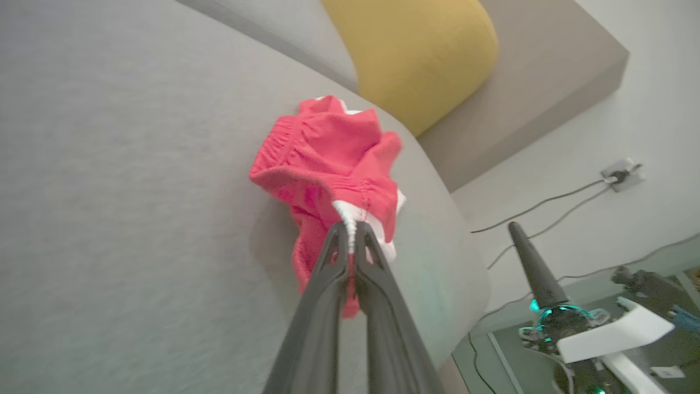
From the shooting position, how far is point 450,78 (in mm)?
789

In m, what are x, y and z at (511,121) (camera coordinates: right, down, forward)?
(0.493, -0.272, 0.809)

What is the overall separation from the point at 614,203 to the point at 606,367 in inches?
34.85

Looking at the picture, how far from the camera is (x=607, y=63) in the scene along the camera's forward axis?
669 mm

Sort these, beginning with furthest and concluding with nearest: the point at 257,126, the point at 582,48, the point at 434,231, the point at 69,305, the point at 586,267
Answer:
the point at 586,267, the point at 582,48, the point at 434,231, the point at 257,126, the point at 69,305

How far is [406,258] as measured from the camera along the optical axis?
35.9cm

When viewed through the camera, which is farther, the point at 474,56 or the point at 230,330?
the point at 474,56

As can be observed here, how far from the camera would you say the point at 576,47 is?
0.707 meters

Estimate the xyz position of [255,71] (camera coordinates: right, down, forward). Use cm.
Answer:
(-11.1, -16.0, 30.7)

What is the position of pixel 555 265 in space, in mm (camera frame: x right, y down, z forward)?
(708, 192, 908)

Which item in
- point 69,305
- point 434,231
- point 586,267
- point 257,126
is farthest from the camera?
point 586,267

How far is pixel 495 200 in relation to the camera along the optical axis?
102.9 centimetres

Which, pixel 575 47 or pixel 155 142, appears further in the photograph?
pixel 575 47

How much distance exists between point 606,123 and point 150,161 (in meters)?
1.195

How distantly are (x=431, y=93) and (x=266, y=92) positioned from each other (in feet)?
2.168

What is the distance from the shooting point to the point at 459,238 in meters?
0.589

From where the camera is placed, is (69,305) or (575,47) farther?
(575,47)

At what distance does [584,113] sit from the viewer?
2.850ft

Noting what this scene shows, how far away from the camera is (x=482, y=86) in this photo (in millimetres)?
857

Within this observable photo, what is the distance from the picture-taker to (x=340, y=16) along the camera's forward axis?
81.5cm

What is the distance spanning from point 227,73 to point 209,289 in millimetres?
219

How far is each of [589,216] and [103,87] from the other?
3.866ft

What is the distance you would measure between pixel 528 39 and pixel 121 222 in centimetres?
105.2
